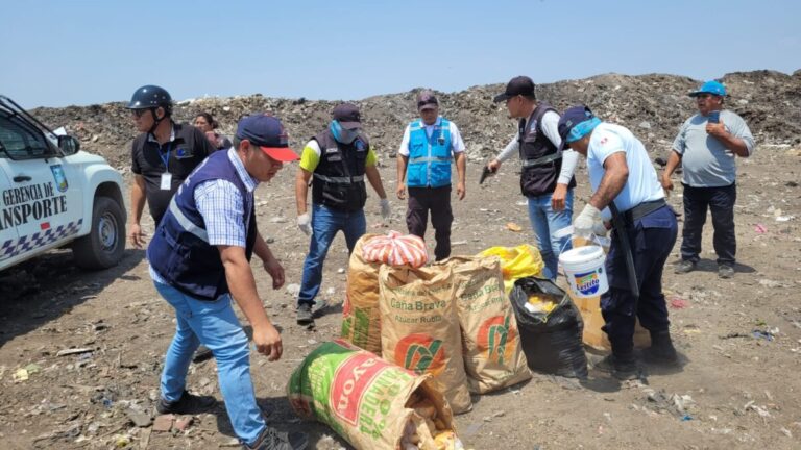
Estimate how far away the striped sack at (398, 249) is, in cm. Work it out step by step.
Edges: (362, 243), (427, 253)
Actual span ≈ 38.7 cm
Apparent span = √((427 - 362)² + (253 - 243)²) = 66 px
Focal length ≈ 540 px
Distance from the camera = focal length × actual span / apparent span = 540 × 38.7 / 66 = 316.6 cm
